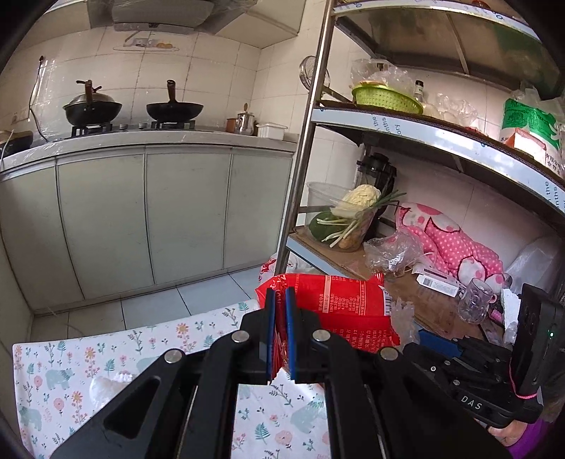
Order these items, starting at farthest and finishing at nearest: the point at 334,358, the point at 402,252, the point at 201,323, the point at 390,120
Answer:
1. the point at 402,252
2. the point at 390,120
3. the point at 201,323
4. the point at 334,358

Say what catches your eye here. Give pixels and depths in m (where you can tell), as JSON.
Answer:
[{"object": "counter", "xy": [148, 139], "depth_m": 0.650}, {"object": "range hood", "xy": [169, 13]}, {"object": "metal shelf rack", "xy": [405, 130], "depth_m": 0.354}, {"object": "floor", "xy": [155, 303], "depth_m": 0.908}, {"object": "red wrapper", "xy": [338, 311], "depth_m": 0.128}, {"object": "walls", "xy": [226, 88], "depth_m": 1.210}]

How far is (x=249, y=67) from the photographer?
121.6cm

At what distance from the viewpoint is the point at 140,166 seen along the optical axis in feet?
2.230

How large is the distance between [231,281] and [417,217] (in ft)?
3.230

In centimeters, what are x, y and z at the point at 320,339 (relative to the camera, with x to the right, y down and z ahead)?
(1.5, 3.9, 7.9)

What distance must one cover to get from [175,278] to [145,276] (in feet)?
0.532

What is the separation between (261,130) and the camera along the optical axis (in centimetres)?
106.9

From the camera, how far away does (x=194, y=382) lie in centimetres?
6.5

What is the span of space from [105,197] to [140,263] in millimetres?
347

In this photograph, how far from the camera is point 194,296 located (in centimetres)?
103.0

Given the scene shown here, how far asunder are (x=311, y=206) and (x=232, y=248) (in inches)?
26.53

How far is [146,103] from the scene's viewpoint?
36.91 inches

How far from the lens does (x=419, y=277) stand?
49.9 cm

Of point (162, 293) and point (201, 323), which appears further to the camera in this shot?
point (162, 293)

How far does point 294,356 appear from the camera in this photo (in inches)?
2.88

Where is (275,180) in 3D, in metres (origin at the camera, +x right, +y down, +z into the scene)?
(-0.030, -0.320, 1.147)

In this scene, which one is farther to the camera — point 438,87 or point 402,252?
point 438,87
